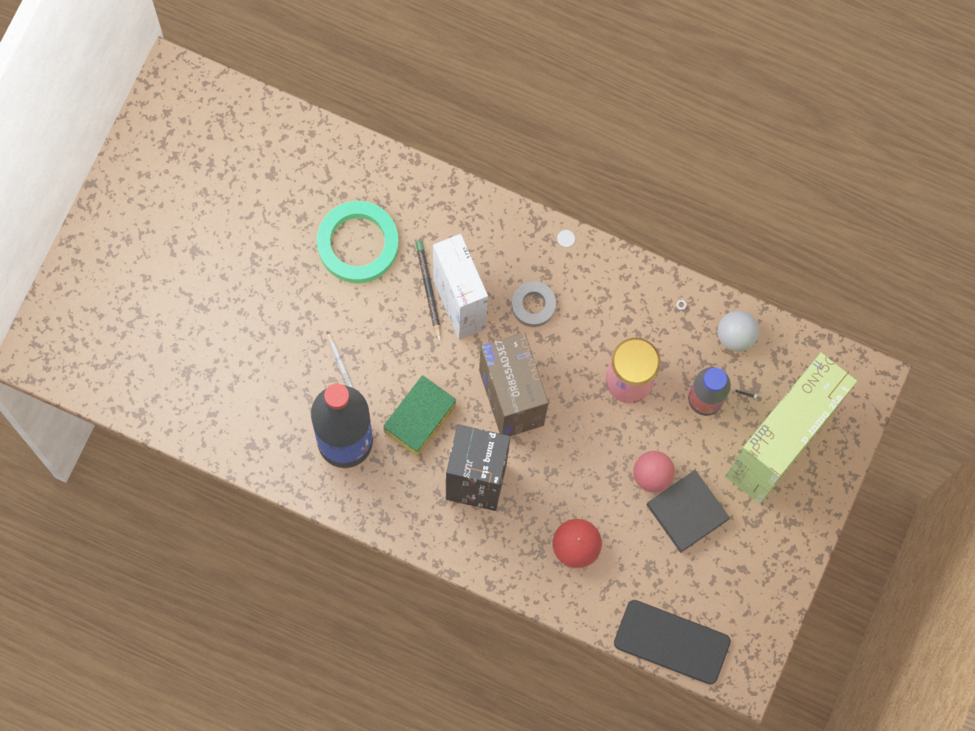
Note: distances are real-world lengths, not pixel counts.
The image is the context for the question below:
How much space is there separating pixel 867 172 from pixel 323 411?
4.941ft

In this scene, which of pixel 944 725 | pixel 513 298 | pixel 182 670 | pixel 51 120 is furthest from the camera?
pixel 182 670

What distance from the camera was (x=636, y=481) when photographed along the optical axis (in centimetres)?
348.0

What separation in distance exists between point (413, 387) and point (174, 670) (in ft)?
3.227

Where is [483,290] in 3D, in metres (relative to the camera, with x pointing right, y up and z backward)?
(-0.006, 0.099, -3.372)

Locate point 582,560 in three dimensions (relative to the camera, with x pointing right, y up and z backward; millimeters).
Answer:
(126, -260, -3436)

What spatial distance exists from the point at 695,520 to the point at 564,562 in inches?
7.44

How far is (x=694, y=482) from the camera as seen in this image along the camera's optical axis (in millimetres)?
3491

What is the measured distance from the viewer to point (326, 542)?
14.105ft

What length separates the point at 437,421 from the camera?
3484mm

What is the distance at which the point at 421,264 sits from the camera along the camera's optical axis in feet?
11.694

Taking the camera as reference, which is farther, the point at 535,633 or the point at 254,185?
the point at 535,633

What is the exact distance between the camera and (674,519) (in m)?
3.480

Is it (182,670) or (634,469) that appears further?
(182,670)

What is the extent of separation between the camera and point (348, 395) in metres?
3.299

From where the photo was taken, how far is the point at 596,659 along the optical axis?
4.265 metres

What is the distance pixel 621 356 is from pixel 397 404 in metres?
0.326
